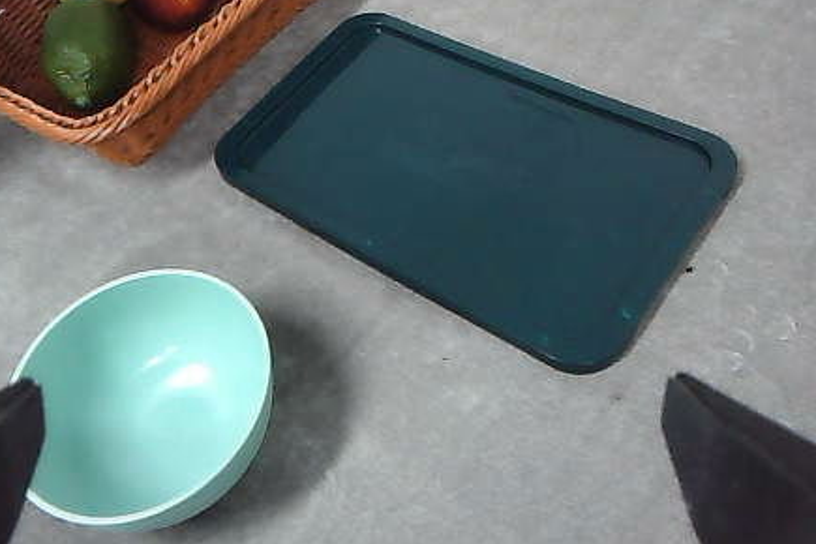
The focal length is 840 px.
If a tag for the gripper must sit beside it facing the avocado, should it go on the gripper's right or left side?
left
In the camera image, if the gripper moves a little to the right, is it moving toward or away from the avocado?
away from
